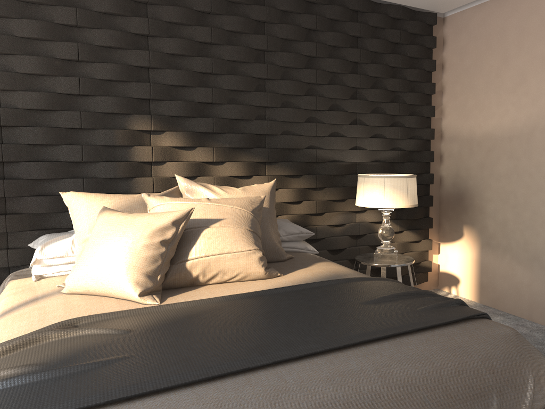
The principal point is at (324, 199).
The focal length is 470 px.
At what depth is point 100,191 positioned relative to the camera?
2.88 metres

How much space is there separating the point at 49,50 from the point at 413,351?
260cm

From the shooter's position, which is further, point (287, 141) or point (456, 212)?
point (456, 212)

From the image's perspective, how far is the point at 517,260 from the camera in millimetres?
3635

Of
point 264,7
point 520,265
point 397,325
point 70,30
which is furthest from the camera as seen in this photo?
point 520,265

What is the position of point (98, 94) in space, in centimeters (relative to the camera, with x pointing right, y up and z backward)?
(-137, 64, -284)

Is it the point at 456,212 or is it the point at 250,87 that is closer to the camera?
the point at 250,87

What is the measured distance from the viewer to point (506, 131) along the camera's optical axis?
3.68 m

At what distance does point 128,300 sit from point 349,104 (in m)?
2.35

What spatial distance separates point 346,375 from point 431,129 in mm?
3121

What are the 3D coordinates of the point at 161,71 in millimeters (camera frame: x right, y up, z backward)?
(-1047, 826, -3020)

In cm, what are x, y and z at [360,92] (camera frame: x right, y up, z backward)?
(30, 87, -380)

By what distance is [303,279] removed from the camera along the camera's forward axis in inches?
91.2

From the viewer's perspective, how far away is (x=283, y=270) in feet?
8.16

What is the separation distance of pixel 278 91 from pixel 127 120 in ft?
3.48

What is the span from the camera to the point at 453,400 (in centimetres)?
144

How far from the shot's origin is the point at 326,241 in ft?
12.2

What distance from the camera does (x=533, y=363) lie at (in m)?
1.68

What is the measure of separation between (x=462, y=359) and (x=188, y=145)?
88.3 inches

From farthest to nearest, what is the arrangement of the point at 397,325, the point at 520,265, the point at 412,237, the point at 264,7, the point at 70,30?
the point at 412,237 → the point at 520,265 → the point at 264,7 → the point at 70,30 → the point at 397,325

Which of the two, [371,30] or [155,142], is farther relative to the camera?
[371,30]

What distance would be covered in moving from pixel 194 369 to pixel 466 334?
0.97 meters

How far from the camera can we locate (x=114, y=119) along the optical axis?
9.55 ft
